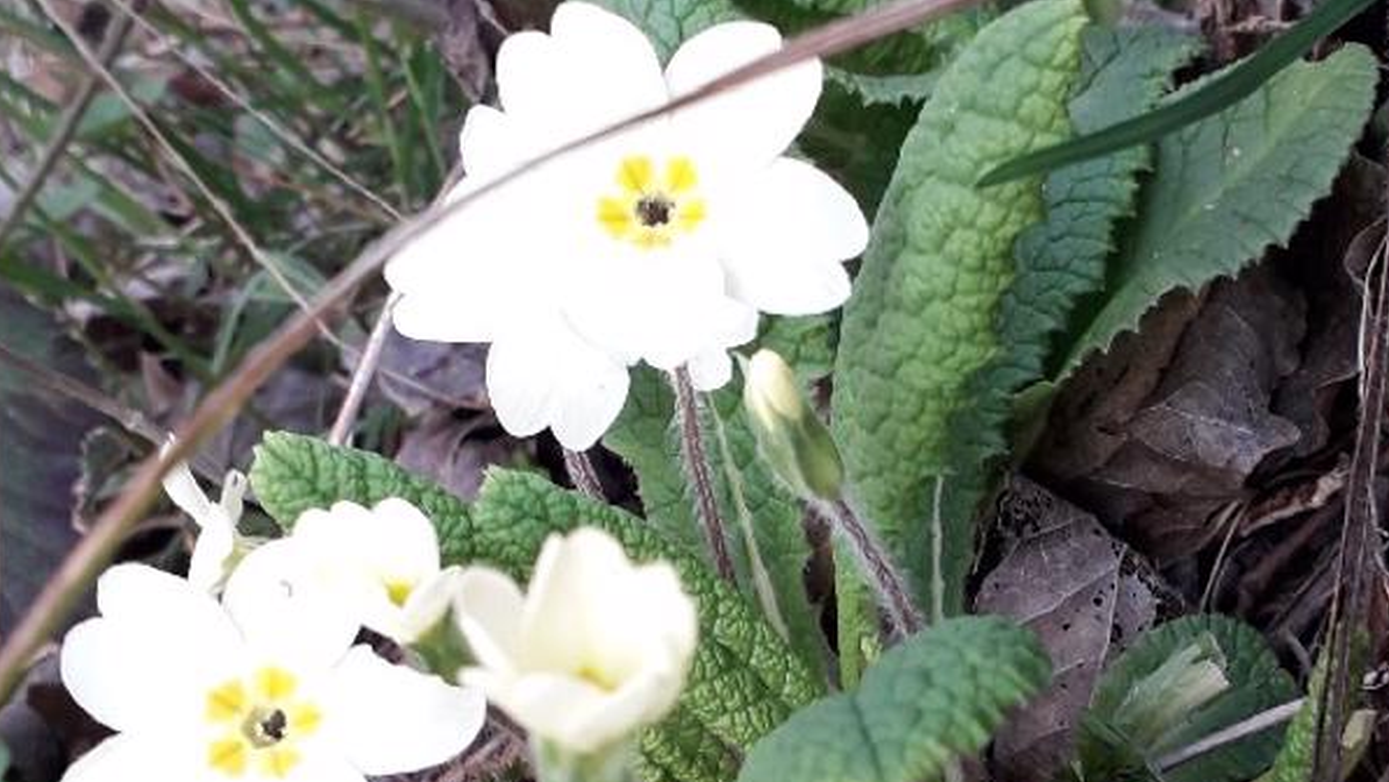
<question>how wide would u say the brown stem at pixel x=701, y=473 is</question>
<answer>0.002 meters</answer>
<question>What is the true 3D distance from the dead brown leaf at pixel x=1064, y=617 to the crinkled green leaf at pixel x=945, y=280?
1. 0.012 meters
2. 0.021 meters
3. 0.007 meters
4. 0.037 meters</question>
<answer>4</answer>
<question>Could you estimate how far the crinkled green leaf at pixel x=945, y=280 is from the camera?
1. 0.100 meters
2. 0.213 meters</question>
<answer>2</answer>
